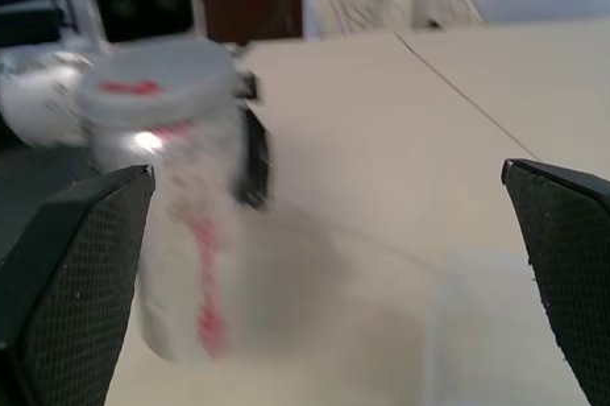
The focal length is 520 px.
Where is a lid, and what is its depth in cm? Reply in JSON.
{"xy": [162, 81], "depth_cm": 15.8}
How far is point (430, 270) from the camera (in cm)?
32.5
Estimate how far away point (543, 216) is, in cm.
8.9
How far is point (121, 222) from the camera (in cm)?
8.5
